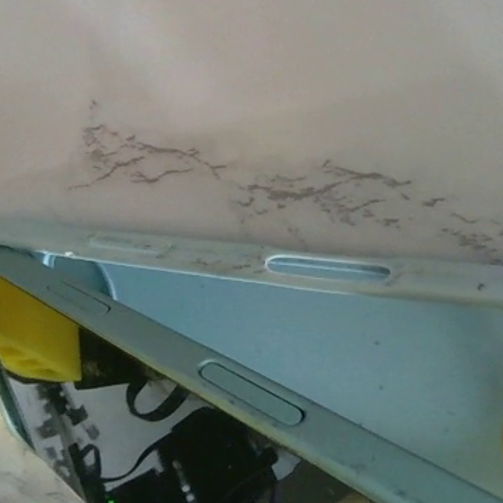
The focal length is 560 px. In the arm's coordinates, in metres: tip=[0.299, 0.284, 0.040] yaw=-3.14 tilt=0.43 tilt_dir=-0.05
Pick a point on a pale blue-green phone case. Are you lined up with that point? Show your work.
Pale blue-green phone case: pixel (339, 268)
Spot straight below the gripper: (284, 326)
Error right in the image ≈ 0.010 m
Error up in the image ≈ 0.017 m
Image right, in the arm's axes = (cos(yaw), sin(yaw)) = (cos(-3.14), sin(-3.14)) = (-1.000, -0.002)
Image up, in the arm's axes = (-sin(yaw), cos(yaw)) = (0.002, -1.000)
Move = error right × image right + error up × image up = 0.010 × (-1.000, -0.002) + 0.017 × (0.002, -1.000) = (-0.010, -0.017) m
Goal = tip + move = (0.299, 0.284) + (-0.010, -0.017) = (0.289, 0.267) m
Length of the move = √((-0.010)² + (-0.017)²) = 0.01972 m
Lined up (within 0.02 m)? 0.01972 < 0.02, so yes
